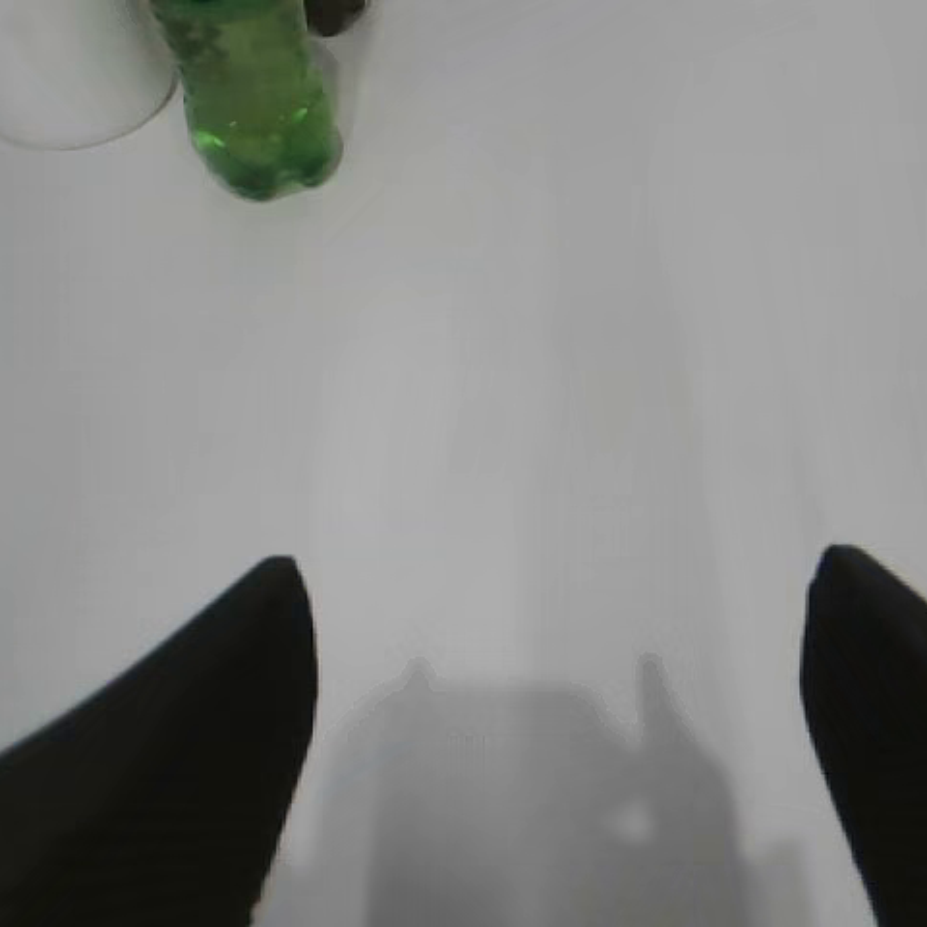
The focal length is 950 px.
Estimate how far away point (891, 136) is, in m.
0.427
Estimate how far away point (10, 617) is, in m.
0.298
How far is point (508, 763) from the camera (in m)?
0.273
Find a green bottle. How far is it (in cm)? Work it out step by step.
Position in the image: (257, 107)
Opposite edges: (186, 107), (317, 68)
Span in the image = sqrt((317 - 186)^2 + (107 - 68)^2) = 137 px
Real span: about 5.3 cm
Distance = focal length * real span / span in the image = 950 * 5.3 / 137 = 36.8 cm
